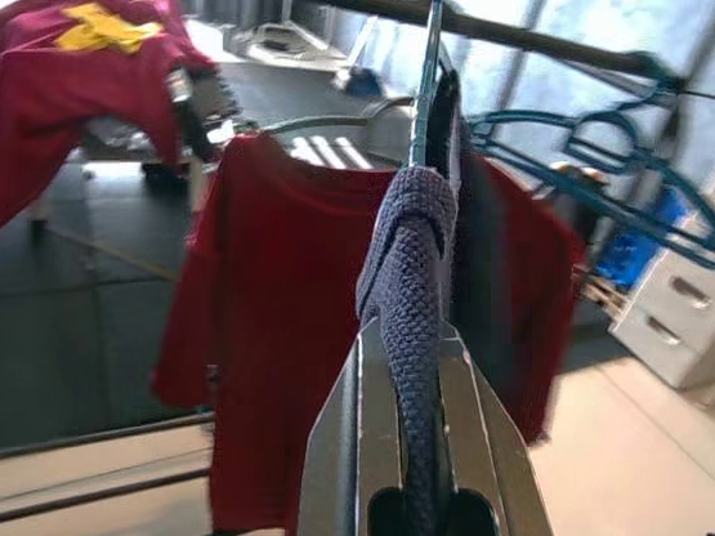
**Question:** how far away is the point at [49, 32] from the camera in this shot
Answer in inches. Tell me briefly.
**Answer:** The distance between the lens and the point at [49, 32] is 50.1 inches.

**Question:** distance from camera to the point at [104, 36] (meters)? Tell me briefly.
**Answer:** The camera sees the point at [104, 36] at a depth of 1.265 meters.

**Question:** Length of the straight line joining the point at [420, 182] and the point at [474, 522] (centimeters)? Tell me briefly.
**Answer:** Taking depth into account, the point at [420, 182] and the point at [474, 522] are 6.3 centimeters apart.

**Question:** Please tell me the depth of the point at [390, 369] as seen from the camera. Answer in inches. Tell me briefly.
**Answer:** The point at [390, 369] sits 3.2 inches from the camera.

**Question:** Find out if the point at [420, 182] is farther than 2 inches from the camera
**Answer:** Yes.

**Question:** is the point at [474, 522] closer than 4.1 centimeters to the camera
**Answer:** No.

